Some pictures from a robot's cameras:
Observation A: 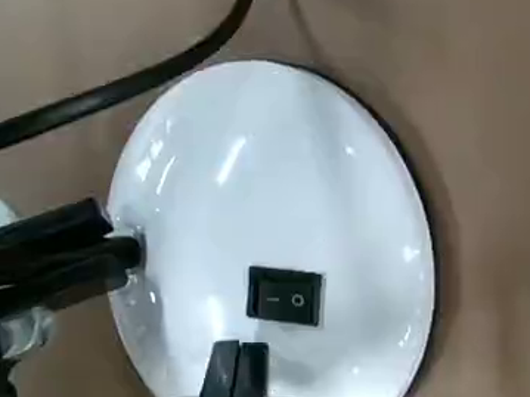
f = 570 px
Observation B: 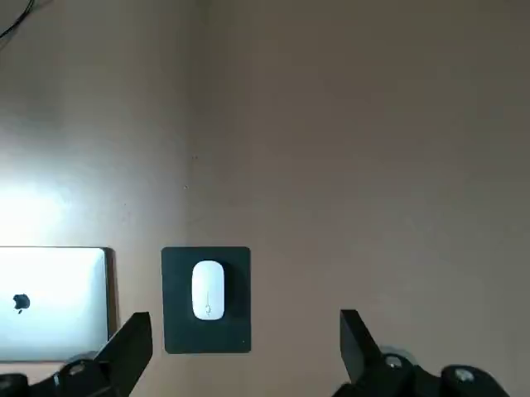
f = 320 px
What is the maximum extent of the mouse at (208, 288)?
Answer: approx. 0.107 m
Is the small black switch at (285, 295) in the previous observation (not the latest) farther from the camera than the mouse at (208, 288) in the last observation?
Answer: no
